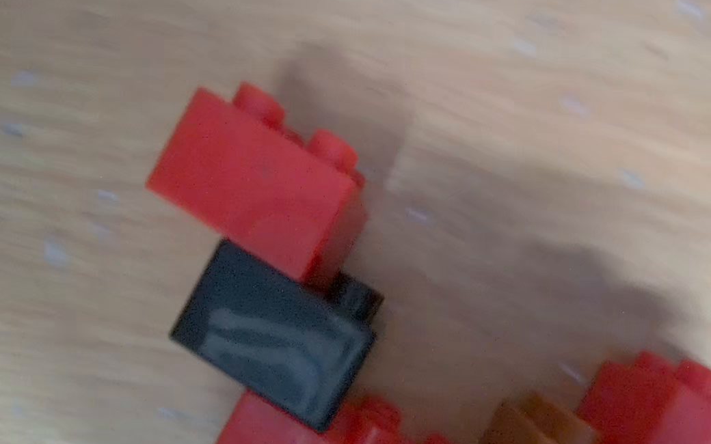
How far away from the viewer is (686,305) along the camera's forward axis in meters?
0.100

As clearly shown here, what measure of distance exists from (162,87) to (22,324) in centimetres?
6.2

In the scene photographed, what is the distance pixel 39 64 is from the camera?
0.123 m

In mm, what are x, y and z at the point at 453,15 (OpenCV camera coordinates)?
(24, -44, 115)

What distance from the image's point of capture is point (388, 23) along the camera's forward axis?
0.116 metres

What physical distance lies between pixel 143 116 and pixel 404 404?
8.9cm

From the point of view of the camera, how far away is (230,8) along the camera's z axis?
0.393 feet

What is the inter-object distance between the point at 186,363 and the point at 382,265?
51mm

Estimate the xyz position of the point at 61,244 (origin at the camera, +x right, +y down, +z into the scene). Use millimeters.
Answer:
(-69, 6, 116)

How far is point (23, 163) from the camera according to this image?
120 mm

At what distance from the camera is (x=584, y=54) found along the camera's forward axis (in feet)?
0.363

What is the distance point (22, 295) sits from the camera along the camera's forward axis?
11.6 cm

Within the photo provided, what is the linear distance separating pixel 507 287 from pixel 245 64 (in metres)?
0.079

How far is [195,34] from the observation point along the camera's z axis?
0.393ft

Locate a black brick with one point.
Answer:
(275, 338)
